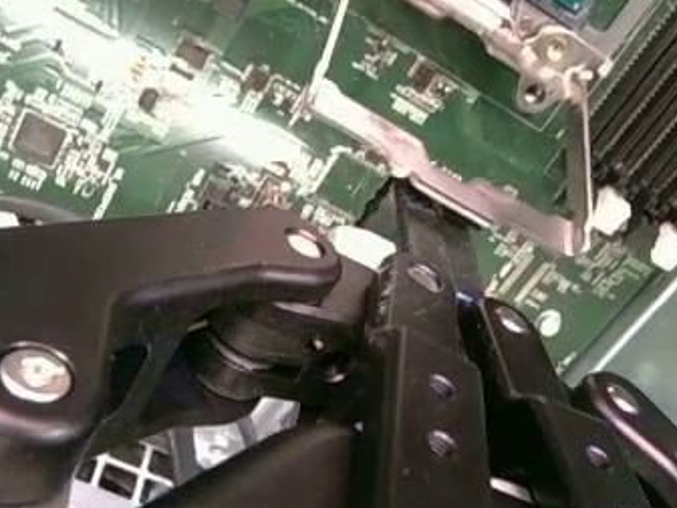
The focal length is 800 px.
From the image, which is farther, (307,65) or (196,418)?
(307,65)

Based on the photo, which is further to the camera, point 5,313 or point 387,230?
point 387,230

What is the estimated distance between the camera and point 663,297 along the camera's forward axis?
0.724 ft

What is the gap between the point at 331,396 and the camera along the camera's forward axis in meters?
0.11

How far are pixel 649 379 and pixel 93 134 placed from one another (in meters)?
0.16

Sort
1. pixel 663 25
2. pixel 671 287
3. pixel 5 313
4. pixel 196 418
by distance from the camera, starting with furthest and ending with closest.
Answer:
1. pixel 671 287
2. pixel 663 25
3. pixel 196 418
4. pixel 5 313

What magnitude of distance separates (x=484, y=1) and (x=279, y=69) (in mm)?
51

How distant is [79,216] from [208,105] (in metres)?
0.05

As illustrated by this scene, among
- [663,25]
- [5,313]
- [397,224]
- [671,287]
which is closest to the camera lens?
[5,313]

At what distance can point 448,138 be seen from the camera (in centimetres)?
20.4

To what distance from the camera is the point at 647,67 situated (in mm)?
192

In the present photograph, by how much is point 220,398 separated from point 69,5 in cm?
12.0

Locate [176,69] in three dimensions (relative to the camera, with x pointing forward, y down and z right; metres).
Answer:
(0.195, -0.044, -0.039)

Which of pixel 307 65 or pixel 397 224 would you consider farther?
pixel 307 65

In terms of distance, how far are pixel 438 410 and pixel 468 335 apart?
0.122 feet

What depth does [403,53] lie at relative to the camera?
19.4 centimetres

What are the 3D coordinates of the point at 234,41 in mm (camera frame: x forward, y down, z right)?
(192, -51, -25)

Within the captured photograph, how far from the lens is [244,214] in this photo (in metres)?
0.11

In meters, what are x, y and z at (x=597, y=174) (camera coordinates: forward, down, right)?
(0.199, -0.020, 0.065)

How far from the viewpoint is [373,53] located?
0.19 m

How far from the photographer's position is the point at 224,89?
0.20 m

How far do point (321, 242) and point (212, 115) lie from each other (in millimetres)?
93

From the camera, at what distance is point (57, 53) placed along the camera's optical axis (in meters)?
0.19
